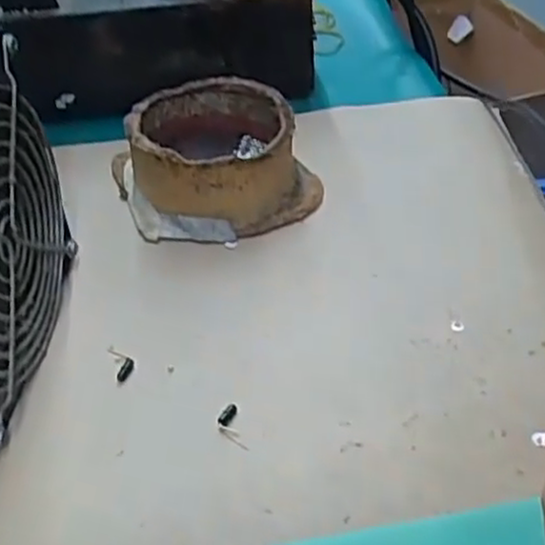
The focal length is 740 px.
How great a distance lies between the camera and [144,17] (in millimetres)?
413

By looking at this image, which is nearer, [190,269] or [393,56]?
[190,269]

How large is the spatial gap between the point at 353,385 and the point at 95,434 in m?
0.10

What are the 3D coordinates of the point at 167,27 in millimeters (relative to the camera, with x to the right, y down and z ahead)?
(-60, -140, 419)

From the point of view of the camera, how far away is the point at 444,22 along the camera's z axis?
146.9 cm

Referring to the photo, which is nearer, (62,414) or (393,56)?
(62,414)

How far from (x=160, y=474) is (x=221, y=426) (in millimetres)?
29

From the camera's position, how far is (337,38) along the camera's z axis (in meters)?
0.51

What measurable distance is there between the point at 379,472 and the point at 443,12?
4.458ft

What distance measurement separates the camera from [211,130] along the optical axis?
41.6 cm

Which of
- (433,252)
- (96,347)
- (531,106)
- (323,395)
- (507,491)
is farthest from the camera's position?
(531,106)

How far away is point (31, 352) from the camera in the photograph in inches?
11.99

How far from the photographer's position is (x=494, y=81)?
5.098 feet

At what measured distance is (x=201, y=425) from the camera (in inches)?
11.26

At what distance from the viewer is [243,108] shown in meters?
0.41

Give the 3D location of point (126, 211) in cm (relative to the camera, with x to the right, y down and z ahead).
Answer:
(-7.6, -3.2, 38.3)

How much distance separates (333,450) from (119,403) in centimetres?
8.7

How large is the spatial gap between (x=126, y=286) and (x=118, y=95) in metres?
0.16

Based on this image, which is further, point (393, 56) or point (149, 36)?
point (393, 56)

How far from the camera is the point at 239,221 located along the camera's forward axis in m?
0.36

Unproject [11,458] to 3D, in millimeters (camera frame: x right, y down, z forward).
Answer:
(-98, 70, 282)

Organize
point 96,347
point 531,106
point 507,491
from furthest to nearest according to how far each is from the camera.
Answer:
point 531,106, point 96,347, point 507,491

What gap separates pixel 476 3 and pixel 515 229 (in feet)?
3.99
